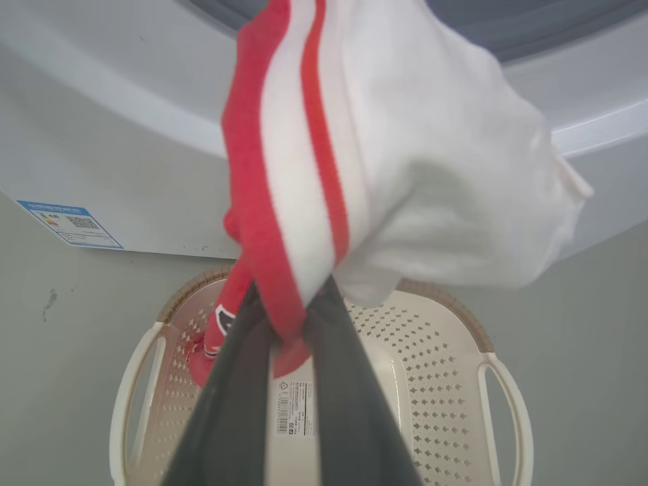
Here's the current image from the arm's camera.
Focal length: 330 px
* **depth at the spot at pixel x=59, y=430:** 34.0 cm
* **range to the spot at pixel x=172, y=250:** 39.8 cm
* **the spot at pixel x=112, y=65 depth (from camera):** 19.1 cm
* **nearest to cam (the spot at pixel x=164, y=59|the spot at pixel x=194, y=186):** the spot at pixel x=164, y=59
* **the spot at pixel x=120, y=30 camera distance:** 17.4 cm
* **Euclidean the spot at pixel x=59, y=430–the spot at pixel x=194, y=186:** 31.8 cm
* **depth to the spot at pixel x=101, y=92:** 19.4 cm
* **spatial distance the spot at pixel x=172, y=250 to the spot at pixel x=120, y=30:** 26.8 cm
